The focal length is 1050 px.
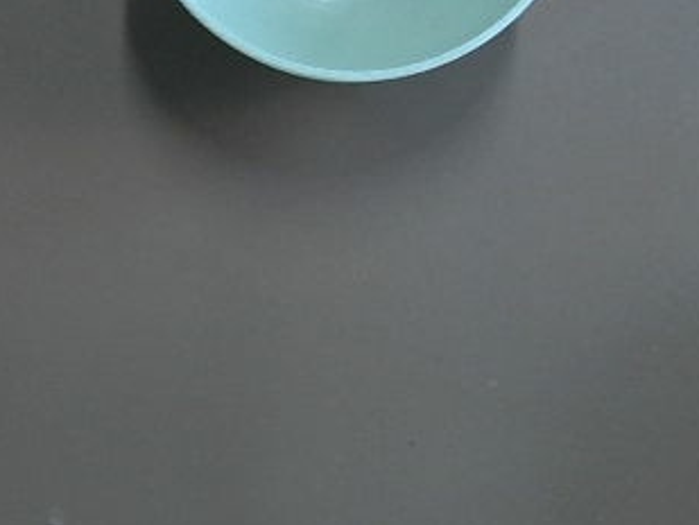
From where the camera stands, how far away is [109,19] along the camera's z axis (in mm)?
362

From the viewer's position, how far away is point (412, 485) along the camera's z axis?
1.185ft

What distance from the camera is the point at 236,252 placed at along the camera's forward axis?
0.36 m

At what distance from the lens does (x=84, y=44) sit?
14.23 inches

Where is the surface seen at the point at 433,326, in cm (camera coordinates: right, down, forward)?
(2.8, 2.2, 36.4)

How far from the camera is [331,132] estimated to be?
365mm

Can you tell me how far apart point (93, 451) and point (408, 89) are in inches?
6.54

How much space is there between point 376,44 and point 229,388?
0.414ft

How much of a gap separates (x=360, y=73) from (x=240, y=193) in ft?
0.25

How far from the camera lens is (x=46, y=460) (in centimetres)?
35.4

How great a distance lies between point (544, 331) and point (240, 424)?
107mm

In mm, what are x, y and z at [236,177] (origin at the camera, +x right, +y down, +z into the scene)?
(-39, -30, 363)

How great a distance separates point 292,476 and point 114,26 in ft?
0.56

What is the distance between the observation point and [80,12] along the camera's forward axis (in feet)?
1.19

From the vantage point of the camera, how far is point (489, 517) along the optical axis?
36.2 cm

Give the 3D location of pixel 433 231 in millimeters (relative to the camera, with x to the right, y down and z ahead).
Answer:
(28, -11, 366)

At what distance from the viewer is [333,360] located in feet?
1.19
